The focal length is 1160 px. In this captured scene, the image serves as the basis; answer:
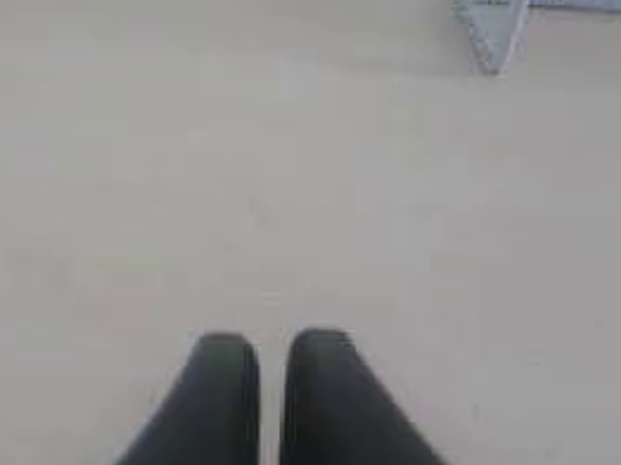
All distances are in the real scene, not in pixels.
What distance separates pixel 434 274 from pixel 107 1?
0.256 metres

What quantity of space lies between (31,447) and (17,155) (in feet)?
0.522

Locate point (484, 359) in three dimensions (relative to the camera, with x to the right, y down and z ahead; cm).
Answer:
(6.1, 4.4, 41.6)

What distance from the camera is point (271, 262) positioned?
0.442 meters

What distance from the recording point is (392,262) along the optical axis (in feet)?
1.481

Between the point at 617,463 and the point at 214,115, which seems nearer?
the point at 617,463

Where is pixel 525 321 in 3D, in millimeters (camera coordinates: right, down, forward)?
(79, 32, 435)

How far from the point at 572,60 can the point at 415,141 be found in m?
0.135

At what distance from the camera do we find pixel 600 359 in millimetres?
424

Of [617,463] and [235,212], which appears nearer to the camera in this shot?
[617,463]

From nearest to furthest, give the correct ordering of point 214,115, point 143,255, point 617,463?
1. point 617,463
2. point 143,255
3. point 214,115

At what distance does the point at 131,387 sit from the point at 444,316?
0.120 metres

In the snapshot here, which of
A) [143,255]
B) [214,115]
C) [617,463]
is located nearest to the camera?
[617,463]

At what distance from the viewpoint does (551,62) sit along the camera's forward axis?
0.609 m

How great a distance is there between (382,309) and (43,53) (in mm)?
224

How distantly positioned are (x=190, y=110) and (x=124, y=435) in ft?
0.645

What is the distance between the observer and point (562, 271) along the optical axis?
461 millimetres

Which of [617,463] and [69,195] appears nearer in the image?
[617,463]

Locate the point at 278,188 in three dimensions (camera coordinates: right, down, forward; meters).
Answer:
(-0.013, -0.018, 0.481)

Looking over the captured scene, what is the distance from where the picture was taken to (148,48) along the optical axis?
0.565 metres

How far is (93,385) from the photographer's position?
380 mm

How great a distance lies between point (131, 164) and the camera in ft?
1.582

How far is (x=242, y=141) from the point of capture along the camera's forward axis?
507mm
